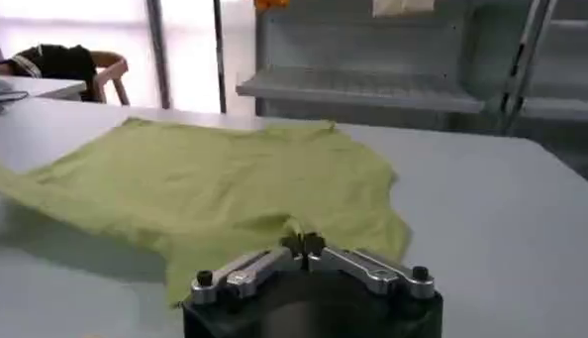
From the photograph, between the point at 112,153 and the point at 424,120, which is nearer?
the point at 112,153

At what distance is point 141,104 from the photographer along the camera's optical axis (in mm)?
2120

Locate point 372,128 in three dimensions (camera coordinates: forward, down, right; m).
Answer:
(0.681, -0.084, 0.163)

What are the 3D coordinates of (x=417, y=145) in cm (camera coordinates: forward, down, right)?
(60.6, -4.4, 22.8)

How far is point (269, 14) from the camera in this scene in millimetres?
1483

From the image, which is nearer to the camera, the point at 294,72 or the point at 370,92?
the point at 370,92

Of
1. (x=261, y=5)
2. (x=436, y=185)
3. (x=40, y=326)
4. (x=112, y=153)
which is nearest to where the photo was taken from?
(x=40, y=326)

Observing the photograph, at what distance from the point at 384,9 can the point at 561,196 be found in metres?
0.83

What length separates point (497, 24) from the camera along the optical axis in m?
1.15

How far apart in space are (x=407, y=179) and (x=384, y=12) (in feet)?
2.60

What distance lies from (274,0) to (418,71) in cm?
72.9

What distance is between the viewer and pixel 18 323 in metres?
0.25

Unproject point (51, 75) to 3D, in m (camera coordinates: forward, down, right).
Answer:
(1.746, -0.497, -1.296)

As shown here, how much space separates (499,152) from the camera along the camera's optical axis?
58.6cm

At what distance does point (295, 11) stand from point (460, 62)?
2.459 feet

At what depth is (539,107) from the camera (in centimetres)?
108.3

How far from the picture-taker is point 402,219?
376 mm

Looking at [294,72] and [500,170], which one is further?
[294,72]

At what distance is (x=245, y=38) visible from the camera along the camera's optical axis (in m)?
1.54

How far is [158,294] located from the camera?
281 millimetres

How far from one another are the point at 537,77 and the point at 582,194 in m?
1.17

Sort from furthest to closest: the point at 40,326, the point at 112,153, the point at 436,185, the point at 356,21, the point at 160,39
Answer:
the point at 160,39, the point at 356,21, the point at 112,153, the point at 436,185, the point at 40,326

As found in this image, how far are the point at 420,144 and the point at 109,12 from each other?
204.0 cm
